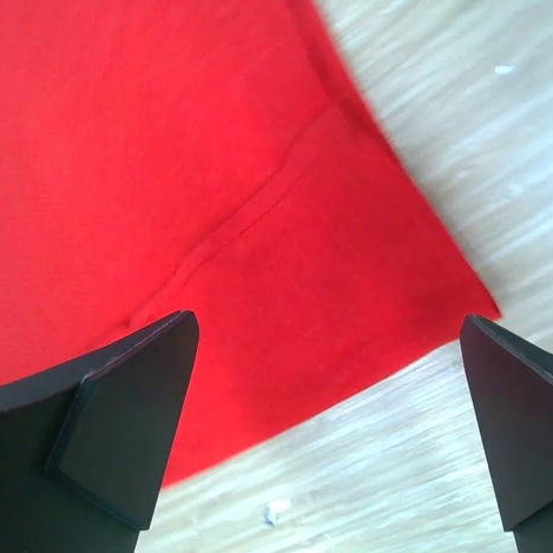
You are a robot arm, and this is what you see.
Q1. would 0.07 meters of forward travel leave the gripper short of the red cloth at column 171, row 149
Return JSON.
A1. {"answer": true}

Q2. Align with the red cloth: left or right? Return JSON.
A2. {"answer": "left"}

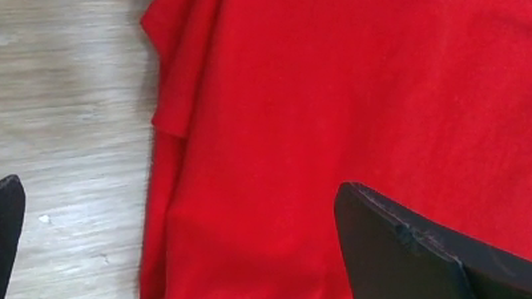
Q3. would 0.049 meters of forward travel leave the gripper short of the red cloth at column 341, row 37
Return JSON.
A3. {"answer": true}

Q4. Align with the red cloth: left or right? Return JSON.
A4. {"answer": "right"}

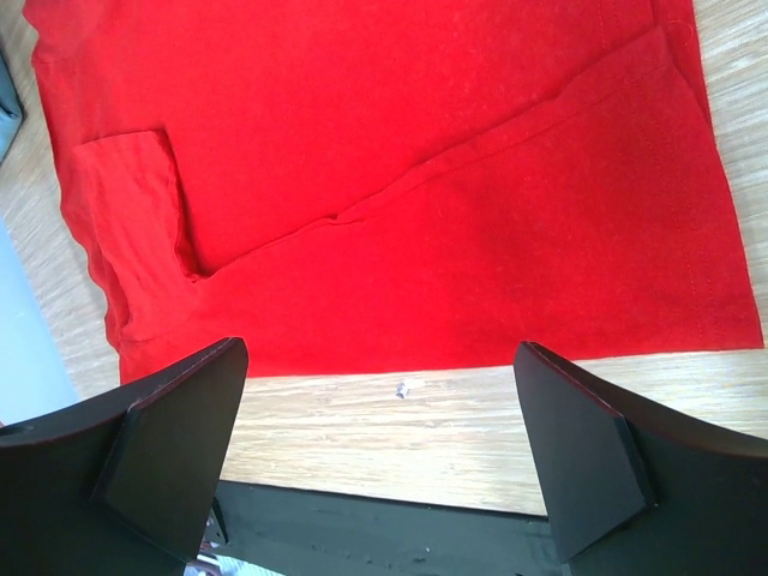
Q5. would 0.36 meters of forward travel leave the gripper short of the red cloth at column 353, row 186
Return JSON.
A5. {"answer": false}

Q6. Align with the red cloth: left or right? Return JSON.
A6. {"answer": "left"}

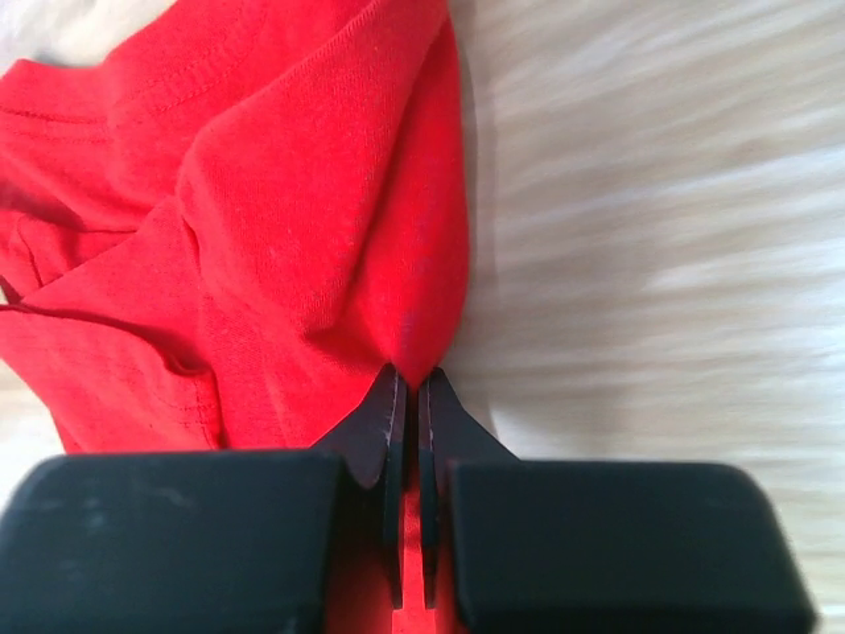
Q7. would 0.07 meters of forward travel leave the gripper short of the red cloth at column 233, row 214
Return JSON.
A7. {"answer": false}

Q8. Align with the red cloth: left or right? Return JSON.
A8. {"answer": "left"}

